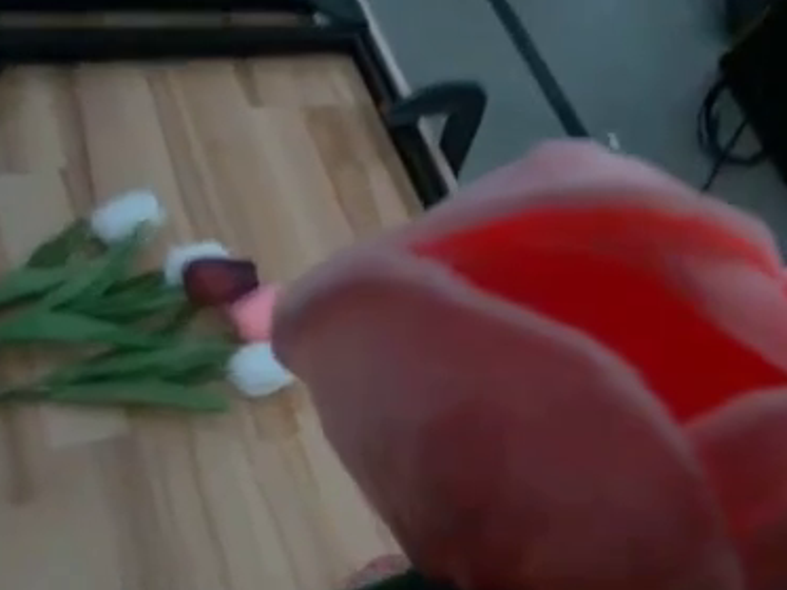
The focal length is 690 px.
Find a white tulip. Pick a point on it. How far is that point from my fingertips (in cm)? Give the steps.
Where the fingertips would meet: at (564, 469), depth ≈ 10.9 cm
White tulip: at (260, 378), depth ≈ 43.3 cm
Ahead = object depth − fingertip depth = 43.3 − 10.9 = 32.4 cm
Right of the fingertips ≈ -16.0 cm
Down from the fingertips ≈ -0.2 cm
Distance = √(ahead² + right² + down²) = √(32.4² + (-16.0)² + (-0.2)²) = 36.1 cm
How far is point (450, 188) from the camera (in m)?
0.57
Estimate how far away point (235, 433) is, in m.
0.43
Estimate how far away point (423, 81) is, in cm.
181.9
